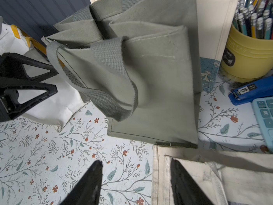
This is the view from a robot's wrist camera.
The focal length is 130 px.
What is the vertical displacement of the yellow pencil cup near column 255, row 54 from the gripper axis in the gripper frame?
3.3cm up
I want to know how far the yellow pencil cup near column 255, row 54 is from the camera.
26.7cm
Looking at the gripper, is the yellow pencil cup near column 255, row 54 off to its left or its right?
right
